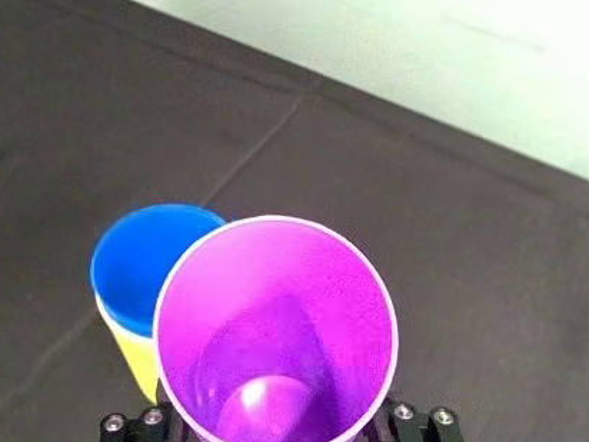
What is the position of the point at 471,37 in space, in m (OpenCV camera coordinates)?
(0.206, -0.215, 0.672)

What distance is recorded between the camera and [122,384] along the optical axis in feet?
0.948

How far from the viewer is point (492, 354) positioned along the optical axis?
0.328 m

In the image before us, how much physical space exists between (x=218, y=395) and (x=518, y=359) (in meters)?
0.200

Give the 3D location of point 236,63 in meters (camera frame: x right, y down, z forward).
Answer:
(-0.052, -0.140, 0.491)

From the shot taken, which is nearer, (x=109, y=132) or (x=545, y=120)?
(x=109, y=132)

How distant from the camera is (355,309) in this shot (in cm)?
17.0

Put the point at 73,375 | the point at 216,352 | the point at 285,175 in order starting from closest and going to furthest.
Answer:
1. the point at 216,352
2. the point at 73,375
3. the point at 285,175

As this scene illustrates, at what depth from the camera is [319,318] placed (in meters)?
0.181

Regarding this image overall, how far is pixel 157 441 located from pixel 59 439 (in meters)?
0.151

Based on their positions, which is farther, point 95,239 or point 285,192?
point 285,192

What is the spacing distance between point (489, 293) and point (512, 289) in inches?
0.62

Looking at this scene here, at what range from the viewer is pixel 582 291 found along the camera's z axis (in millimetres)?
364

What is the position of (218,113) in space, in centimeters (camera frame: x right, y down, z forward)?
(-6.1, -8.6, 44.3)

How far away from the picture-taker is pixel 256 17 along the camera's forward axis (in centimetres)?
81.7

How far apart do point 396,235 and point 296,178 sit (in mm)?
80

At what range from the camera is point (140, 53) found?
49.1 cm

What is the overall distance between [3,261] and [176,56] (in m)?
0.249

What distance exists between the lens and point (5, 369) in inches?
11.22

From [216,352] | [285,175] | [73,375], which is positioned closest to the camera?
[216,352]

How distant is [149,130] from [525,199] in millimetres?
278

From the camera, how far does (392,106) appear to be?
1.539 ft

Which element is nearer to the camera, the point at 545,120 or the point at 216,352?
the point at 216,352
